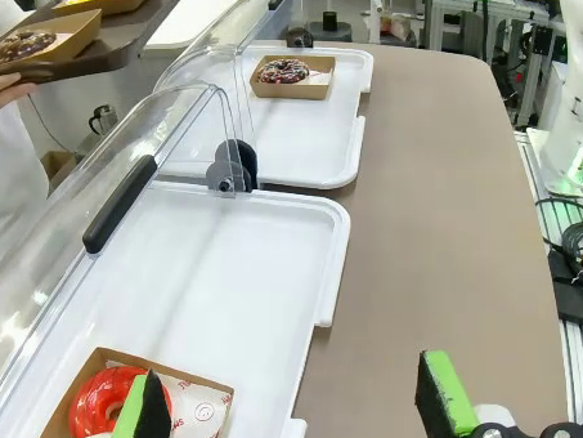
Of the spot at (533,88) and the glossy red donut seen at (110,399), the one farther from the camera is the spot at (533,88).
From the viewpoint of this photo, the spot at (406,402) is 39.4 cm away.
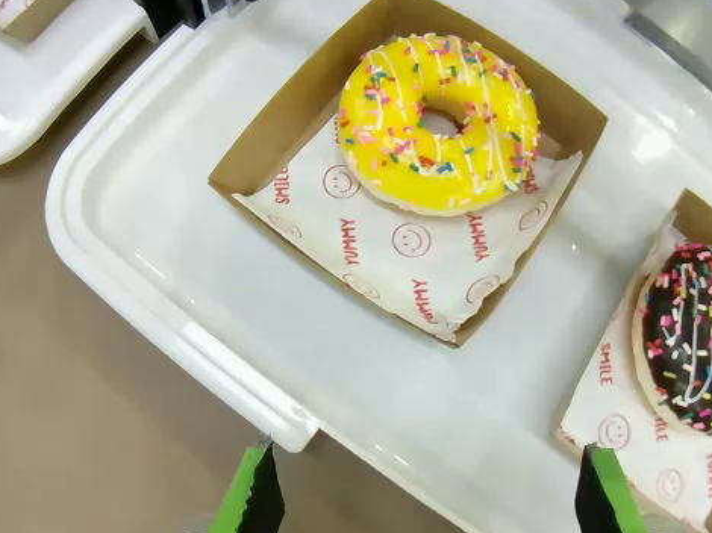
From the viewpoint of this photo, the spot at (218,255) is 25.1 cm away.
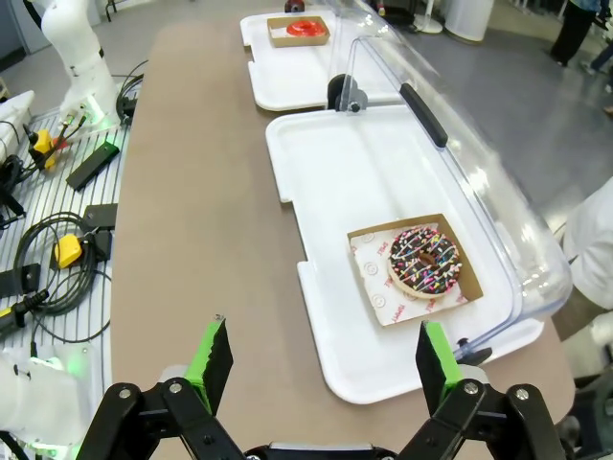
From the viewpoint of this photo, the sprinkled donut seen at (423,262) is 41.0 cm away.
